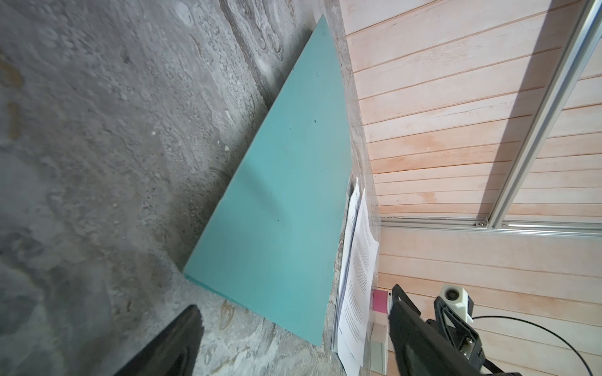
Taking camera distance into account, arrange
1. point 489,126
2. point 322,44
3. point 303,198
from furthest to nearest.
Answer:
1. point 489,126
2. point 322,44
3. point 303,198

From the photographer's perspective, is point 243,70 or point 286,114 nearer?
point 243,70

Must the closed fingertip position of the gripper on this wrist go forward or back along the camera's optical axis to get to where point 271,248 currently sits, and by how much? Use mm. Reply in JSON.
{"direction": "forward", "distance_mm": 70}

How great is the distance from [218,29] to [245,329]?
191mm

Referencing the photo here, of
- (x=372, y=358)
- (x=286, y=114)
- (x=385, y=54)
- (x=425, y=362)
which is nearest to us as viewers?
(x=425, y=362)

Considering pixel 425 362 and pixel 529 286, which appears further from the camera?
pixel 529 286

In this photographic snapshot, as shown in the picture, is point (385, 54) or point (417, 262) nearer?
point (385, 54)

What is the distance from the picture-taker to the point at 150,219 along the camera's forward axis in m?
0.097

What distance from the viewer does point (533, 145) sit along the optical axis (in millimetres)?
496

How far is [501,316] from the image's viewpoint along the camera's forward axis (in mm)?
646

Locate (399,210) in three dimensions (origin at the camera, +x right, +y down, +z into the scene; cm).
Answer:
(43.8, 6.8, 88.1)

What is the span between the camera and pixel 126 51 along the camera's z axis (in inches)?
3.56

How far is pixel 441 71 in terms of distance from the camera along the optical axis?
472mm

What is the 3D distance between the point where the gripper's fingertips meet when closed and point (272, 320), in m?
0.084

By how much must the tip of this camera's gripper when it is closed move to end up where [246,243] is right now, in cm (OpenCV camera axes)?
(-3.1, -2.0, 4.5)

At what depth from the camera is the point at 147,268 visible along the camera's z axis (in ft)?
0.313

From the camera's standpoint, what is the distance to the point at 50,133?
2.79 inches

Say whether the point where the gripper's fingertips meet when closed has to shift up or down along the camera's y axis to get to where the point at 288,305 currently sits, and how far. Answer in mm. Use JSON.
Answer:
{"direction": "down", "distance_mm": 42}

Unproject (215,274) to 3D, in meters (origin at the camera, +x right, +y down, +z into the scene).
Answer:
(-0.044, 0.042, 0.118)

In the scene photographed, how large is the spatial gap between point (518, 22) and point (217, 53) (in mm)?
562

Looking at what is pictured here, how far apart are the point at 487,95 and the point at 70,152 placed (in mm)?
696

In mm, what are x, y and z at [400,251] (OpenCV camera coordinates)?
(433, 223, 866)

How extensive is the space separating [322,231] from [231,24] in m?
0.204

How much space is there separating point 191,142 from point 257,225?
0.065m

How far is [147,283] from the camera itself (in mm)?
95

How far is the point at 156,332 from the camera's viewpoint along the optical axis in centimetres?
9.8

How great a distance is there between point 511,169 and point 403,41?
45.1 cm
